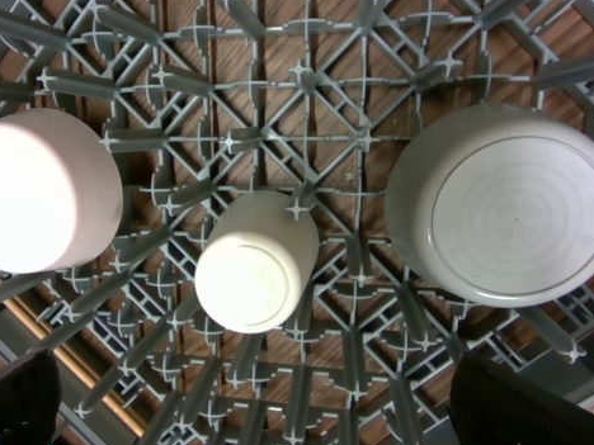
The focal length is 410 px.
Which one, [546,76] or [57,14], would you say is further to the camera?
[57,14]

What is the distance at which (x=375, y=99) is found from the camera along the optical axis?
0.29m

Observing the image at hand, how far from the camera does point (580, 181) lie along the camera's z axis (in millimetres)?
210

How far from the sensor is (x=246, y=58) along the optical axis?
0.961 feet

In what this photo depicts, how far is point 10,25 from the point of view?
9.21 inches

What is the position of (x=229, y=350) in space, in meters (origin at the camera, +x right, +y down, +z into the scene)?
(-0.058, 0.108, 0.344)

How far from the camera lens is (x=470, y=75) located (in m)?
0.28

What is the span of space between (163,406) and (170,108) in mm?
245

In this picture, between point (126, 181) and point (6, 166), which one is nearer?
point (6, 166)

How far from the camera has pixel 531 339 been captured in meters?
0.32

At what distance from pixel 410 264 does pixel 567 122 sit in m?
0.15

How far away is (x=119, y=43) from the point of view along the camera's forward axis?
289mm

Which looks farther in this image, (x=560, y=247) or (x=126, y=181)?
(x=126, y=181)

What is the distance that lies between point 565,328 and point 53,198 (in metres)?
0.36

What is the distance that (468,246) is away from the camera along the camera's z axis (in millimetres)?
221

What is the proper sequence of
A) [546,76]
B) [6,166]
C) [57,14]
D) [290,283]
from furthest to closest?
[57,14]
[546,76]
[6,166]
[290,283]

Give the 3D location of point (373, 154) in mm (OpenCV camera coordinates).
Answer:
(54, -49, 302)

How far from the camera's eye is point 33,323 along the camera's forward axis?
1.104 ft

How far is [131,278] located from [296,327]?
144mm

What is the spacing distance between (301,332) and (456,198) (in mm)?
147

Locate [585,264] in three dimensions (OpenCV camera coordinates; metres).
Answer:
(0.141, 0.021, 0.217)

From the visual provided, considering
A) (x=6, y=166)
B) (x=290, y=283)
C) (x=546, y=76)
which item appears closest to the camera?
(x=290, y=283)

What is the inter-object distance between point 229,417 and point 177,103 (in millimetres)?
270
